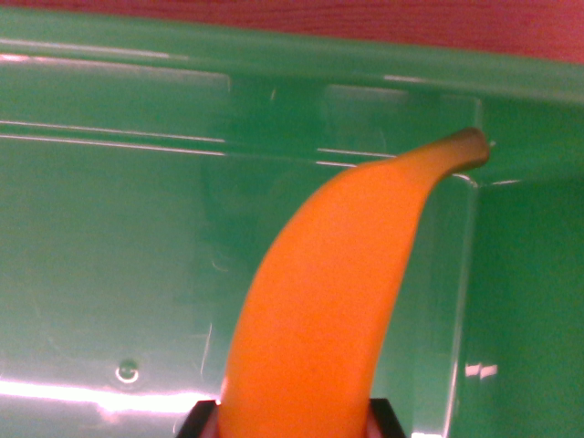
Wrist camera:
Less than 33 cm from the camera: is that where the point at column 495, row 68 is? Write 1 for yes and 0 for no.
1
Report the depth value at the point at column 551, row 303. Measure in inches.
9.0 in
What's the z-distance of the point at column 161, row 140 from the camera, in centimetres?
27.4 cm
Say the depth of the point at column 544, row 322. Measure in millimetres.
233 mm
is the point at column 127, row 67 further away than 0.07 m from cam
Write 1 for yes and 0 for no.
1
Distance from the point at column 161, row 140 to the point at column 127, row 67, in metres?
0.120 m
